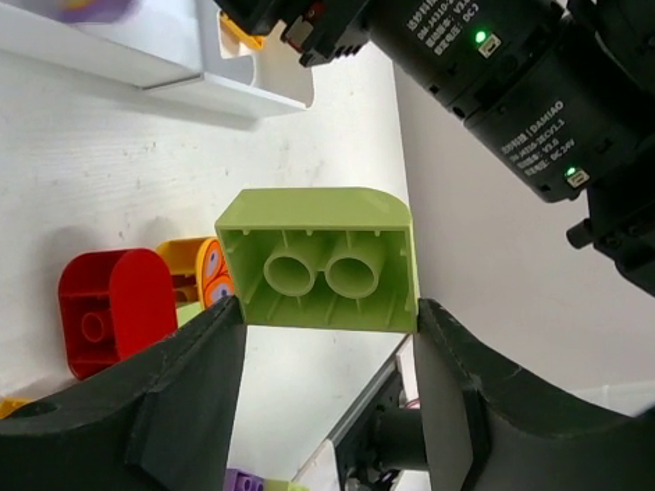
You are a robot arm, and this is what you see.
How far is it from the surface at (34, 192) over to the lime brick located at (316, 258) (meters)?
about 0.166 meters
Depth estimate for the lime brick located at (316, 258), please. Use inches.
about 5.1 inches
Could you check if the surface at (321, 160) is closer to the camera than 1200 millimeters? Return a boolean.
true
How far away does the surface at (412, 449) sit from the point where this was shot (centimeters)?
about 52.6 centimeters
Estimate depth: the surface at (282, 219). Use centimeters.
about 12.5 centimeters
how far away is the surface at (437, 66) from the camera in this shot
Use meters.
about 0.194 meters
